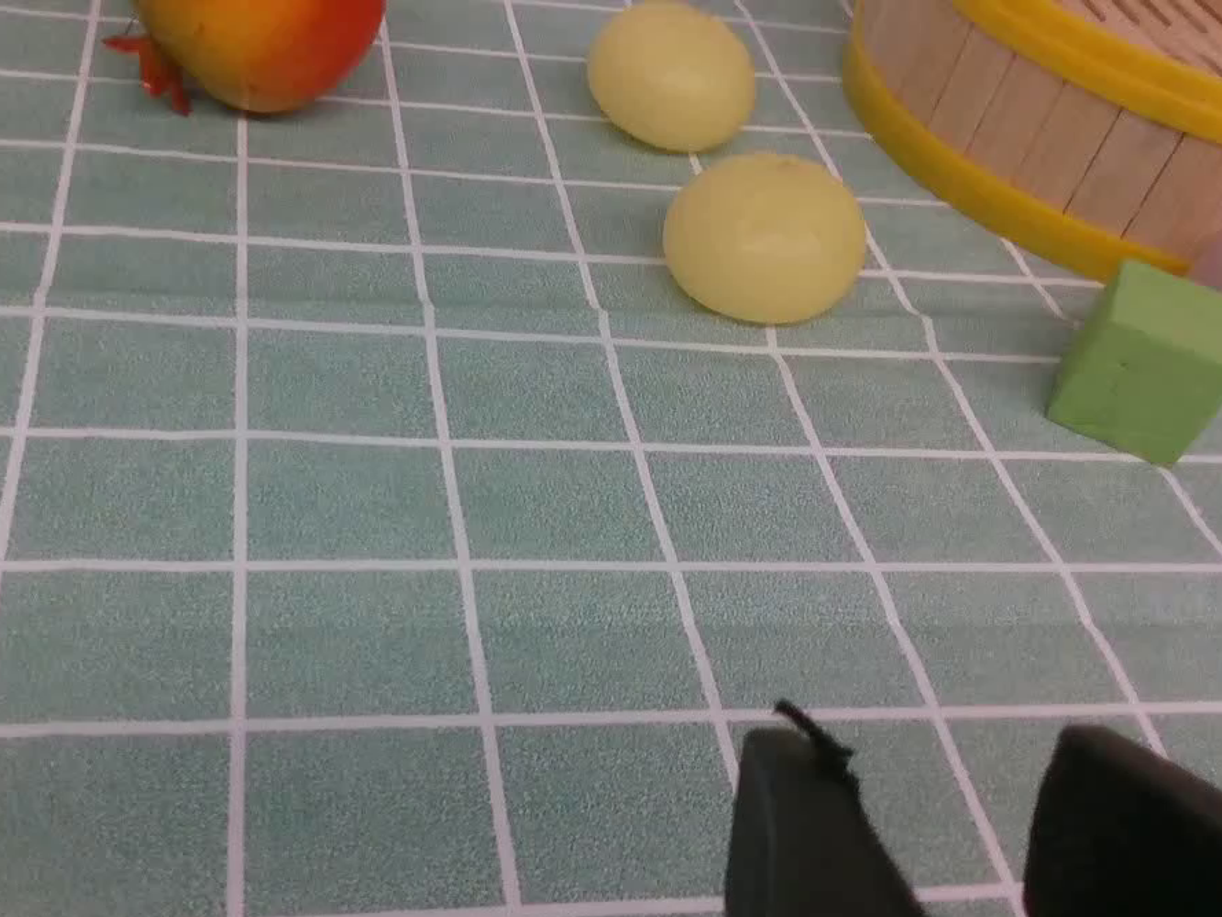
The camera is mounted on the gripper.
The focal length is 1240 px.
Question: The yellow bun near (767, 231) less wide than 0.025 meters?
Answer: no

